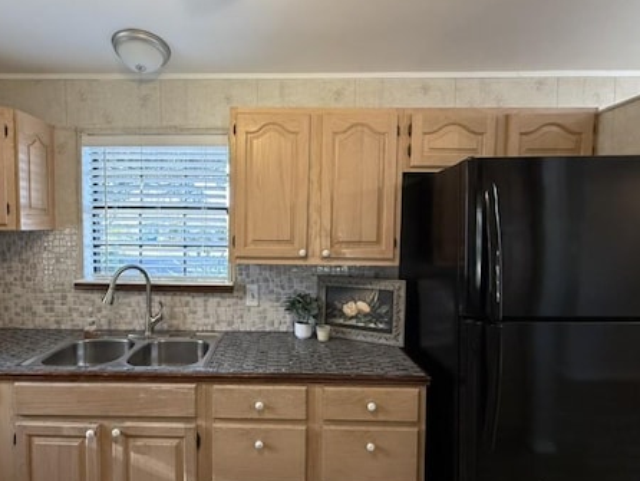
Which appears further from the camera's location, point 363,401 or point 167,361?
point 167,361

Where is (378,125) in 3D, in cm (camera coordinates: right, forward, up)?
(27, 191, 56)

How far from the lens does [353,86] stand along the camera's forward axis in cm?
221

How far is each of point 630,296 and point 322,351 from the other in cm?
119

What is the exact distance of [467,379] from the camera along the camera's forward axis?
4.85 ft

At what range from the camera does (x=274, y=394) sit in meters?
1.59

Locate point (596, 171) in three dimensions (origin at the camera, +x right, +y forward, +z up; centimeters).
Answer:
(93, 145, 23)

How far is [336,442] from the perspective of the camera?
1606mm

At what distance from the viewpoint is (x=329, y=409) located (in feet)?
5.27

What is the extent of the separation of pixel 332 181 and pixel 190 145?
891mm

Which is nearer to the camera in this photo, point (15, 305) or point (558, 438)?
point (558, 438)

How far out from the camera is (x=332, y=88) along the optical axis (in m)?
2.20

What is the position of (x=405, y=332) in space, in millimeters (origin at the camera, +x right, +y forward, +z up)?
(424, 2031, -477)

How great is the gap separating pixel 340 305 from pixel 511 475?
1004mm

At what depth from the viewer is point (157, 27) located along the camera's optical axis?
1.73 m

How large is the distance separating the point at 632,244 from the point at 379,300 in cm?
101

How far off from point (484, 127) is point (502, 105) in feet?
1.41

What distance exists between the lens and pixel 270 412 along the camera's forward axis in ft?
5.19

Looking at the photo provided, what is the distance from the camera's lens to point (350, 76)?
221cm

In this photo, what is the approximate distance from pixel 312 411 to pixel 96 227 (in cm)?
160
